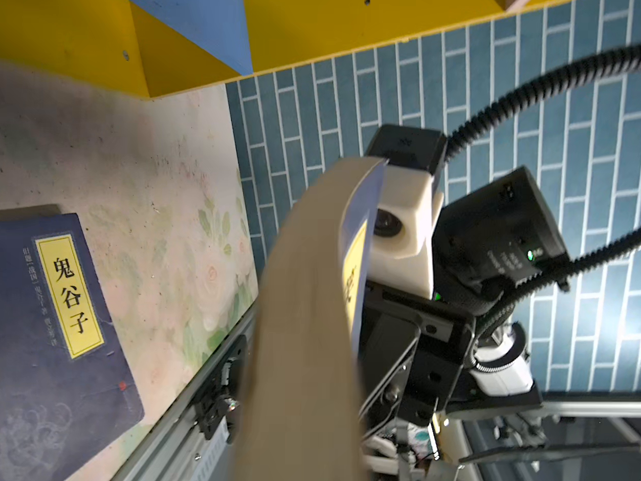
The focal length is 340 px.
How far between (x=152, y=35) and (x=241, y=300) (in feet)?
1.385

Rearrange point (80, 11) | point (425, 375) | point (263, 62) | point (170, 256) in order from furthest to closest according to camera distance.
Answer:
1. point (170, 256)
2. point (263, 62)
3. point (80, 11)
4. point (425, 375)

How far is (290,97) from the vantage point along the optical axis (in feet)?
2.451

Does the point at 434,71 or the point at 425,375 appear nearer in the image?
the point at 425,375

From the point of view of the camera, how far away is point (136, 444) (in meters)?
0.331

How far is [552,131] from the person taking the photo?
70.4 cm

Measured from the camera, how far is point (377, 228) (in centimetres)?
12.8

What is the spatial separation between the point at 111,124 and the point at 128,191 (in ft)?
0.214

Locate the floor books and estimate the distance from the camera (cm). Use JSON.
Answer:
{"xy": [23, 339], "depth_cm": 21.4}

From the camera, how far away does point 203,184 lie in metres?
0.552

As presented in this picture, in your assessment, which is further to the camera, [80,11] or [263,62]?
[263,62]

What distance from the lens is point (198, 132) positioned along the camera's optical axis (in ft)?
1.813

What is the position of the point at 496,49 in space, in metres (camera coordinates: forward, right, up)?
(0.688, 0.311, 0.314)

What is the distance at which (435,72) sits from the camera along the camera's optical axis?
706 mm

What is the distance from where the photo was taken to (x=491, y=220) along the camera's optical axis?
20.9cm

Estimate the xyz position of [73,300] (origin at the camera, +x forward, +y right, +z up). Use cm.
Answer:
(25.8, -20.1, -4.5)

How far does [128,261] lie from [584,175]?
79.5cm

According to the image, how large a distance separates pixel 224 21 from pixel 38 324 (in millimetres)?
281
